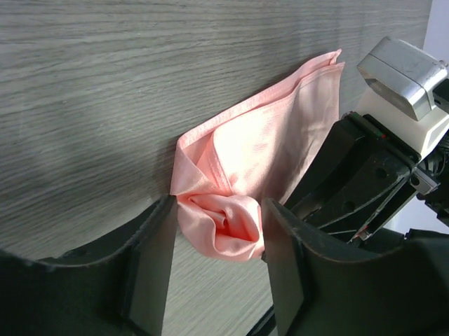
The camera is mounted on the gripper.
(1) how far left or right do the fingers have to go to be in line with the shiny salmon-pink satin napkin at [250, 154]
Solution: 2.3 centimeters to the right
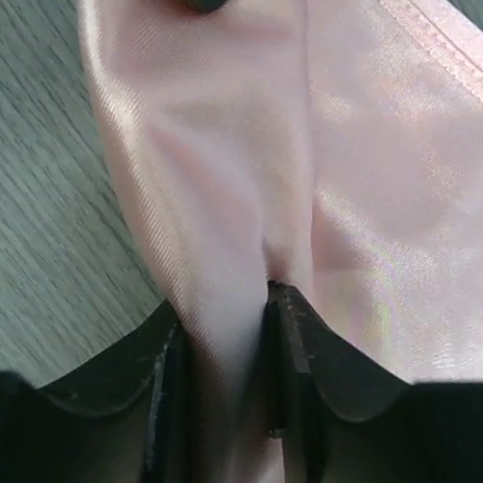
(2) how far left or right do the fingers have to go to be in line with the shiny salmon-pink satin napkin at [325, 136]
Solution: 2.3 centimeters to the right
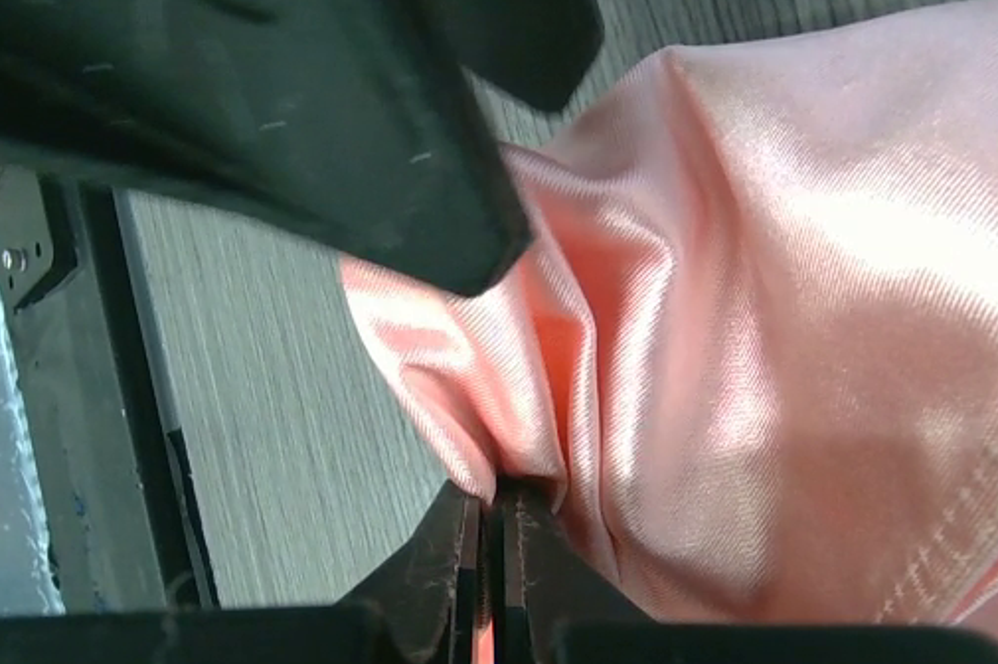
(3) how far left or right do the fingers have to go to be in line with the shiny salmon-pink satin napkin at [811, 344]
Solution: 4.7 centimeters to the right
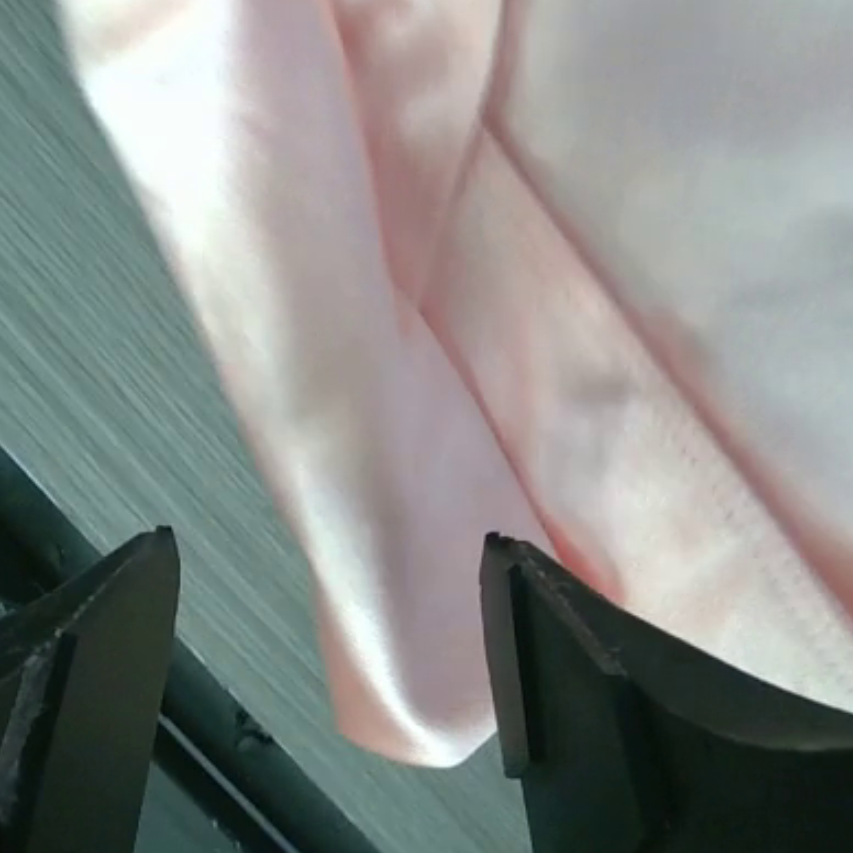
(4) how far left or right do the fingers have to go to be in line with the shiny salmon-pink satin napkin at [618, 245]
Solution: 5.4 centimeters to the right
